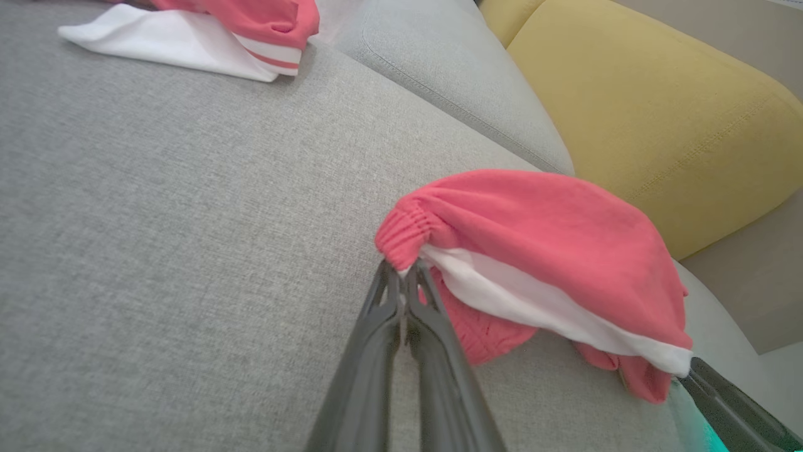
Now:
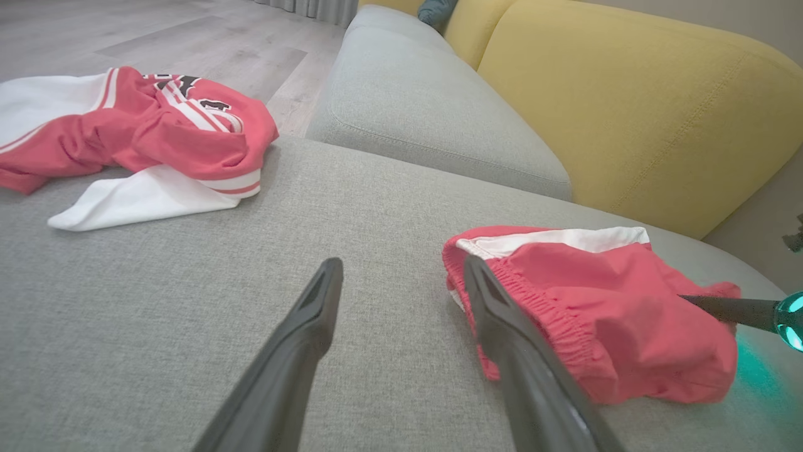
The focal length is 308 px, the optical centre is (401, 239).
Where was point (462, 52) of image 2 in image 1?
[495, 27]
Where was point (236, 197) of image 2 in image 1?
[274, 70]
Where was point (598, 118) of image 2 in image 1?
[617, 123]
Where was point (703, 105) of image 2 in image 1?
[720, 133]
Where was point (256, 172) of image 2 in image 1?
[299, 52]
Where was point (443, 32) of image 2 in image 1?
[479, 3]
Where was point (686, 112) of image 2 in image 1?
[702, 135]
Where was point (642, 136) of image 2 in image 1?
[655, 149]
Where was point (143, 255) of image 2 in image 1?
[166, 96]
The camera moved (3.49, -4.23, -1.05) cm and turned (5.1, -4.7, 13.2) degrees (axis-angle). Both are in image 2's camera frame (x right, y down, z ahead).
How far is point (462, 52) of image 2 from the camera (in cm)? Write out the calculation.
In image 1: (495, 27)
Lens distortion: small
Without the rotation = (495, 27) rotated by (-5.1, 4.7, -13.2) degrees = (470, 43)
Shift in y = 43 − 52 = -9 px, too small to triangulate
Depth by eye ≈ 161.1 cm
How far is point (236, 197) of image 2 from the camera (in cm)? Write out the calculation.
In image 1: (274, 70)
Lens distortion: small
Without the rotation = (274, 70) rotated by (-5.1, 4.7, -13.2) degrees = (277, 136)
Shift in y = 136 − 197 = -61 px
Pixels from centre = 136 − 239 = -103 px
Depth = (focal length × move down − pixels from centre × move ahead) ÷ shift = (308 × (-4.23) − (-103) × (-1.05)) ÷ (-61) = (-1302.84 − 108.15) ÷ (-61) = -1410.99 ÷ (-61) = 23.1 cm
